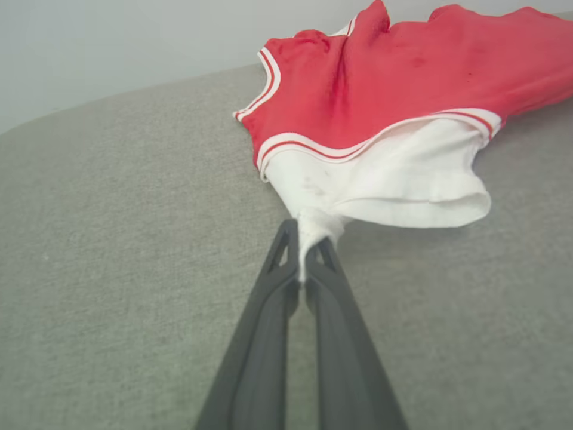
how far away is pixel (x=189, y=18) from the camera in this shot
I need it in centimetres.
Approximately 45.7 cm.
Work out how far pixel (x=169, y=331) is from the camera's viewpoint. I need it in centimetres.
15.2 cm, roughly.
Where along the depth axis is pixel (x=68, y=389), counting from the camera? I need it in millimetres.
Pixel (x=68, y=389) sits about 144 mm away.
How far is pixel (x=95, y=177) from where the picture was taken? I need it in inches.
9.6 in from the camera.
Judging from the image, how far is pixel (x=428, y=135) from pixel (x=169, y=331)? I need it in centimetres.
About 17.9 cm.
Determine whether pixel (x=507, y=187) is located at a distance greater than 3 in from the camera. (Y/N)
Y.
